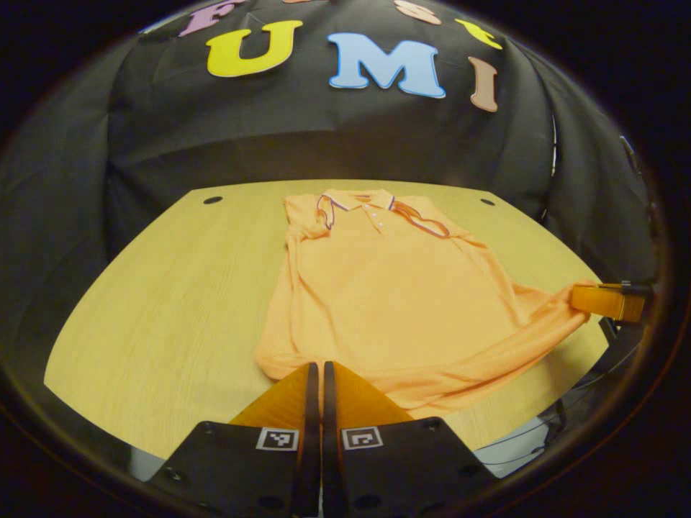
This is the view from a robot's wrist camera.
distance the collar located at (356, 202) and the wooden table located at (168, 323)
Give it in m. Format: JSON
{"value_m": 0.465}

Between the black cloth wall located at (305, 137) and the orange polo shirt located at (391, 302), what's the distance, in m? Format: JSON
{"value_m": 0.640}

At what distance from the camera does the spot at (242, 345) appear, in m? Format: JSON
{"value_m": 0.210}

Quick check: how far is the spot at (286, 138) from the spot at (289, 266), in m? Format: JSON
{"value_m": 0.555}

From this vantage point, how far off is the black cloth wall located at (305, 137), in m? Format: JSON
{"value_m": 0.634}

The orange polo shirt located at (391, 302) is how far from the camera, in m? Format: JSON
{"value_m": 0.277}

